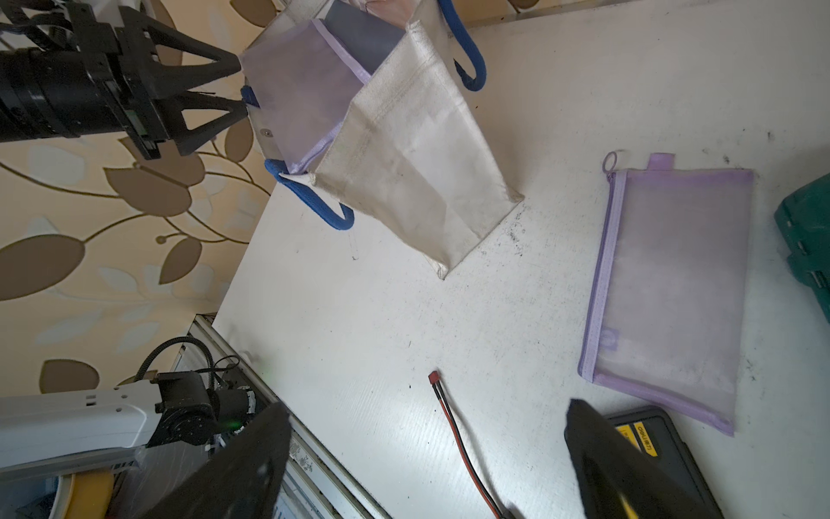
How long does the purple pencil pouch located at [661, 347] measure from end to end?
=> ~8.8 inches
